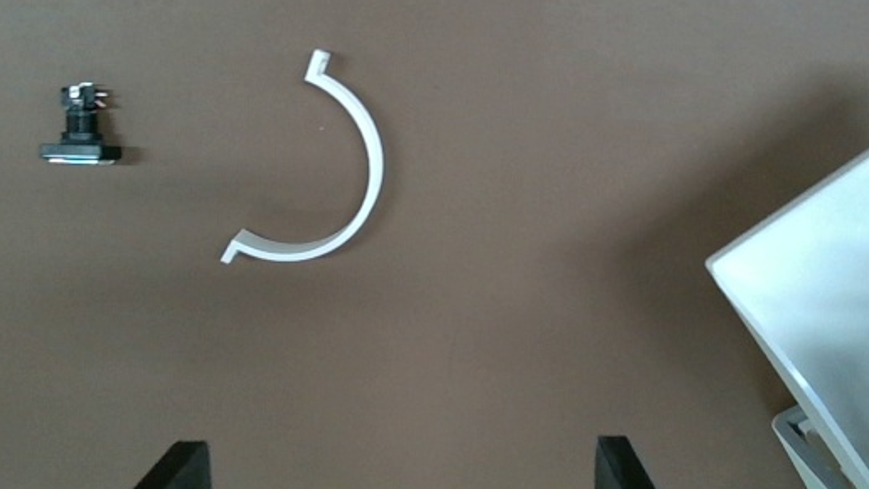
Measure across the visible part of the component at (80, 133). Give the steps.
Real span ≈ 6.5 cm
Endpoints: (80, 83), (80, 164)
Span in pixels = 164 − 83 = 81 px
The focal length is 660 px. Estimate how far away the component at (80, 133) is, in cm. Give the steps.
Distance from the camera = focal length × real span / span in pixels = 660 × 6.5 / 81 = 53.0 cm
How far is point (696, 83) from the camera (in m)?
0.52
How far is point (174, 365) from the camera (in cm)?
58.9
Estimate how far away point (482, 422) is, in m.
0.60
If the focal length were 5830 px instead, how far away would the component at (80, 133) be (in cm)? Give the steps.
Distance from the camera = focal length × real span / span in pixels = 5830 × 6.5 / 81 = 467.8 cm
